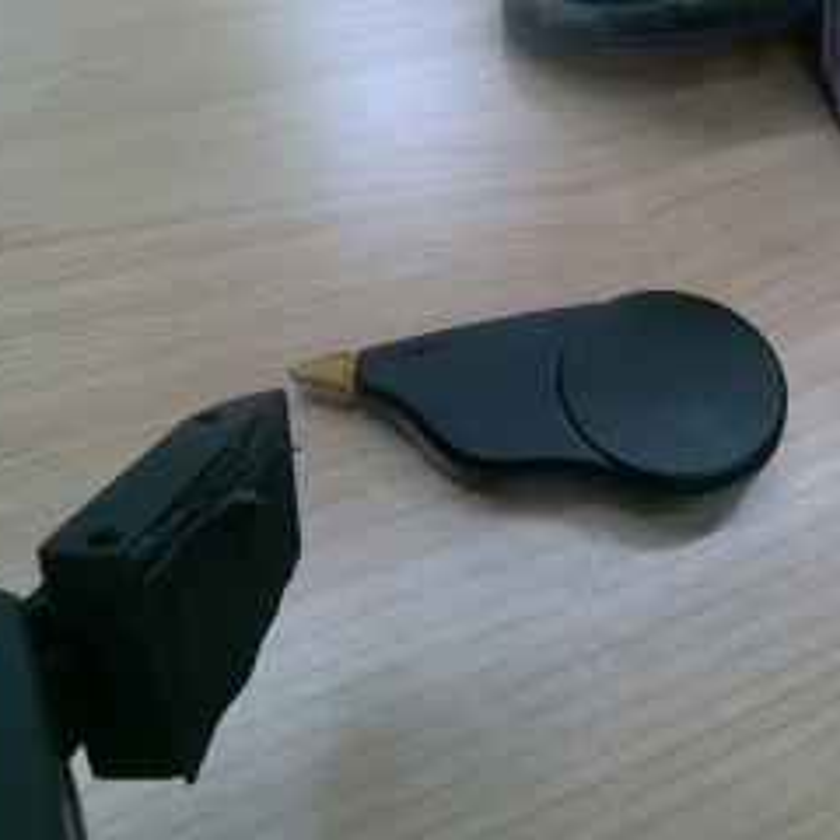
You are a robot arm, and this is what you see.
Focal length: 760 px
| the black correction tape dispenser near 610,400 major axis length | 10.0 cm |
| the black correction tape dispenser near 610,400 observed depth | 15.4 cm |
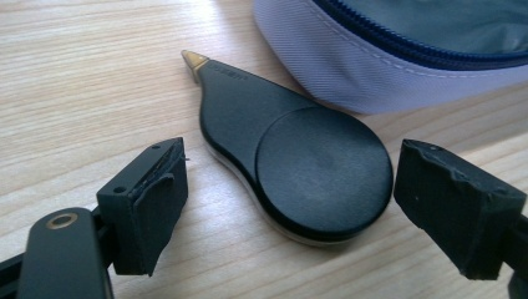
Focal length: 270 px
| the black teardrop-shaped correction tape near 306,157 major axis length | 7.0 cm |
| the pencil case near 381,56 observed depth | 8.2 cm |
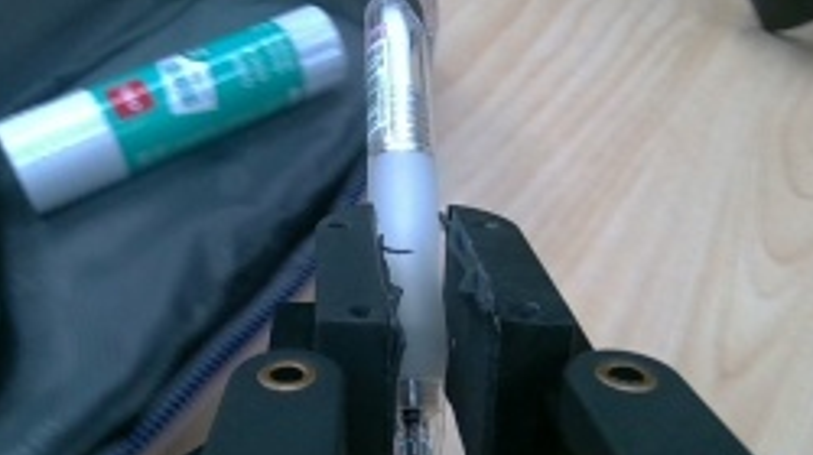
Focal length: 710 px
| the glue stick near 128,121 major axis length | 9.5 cm |
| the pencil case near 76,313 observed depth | 17.1 cm |
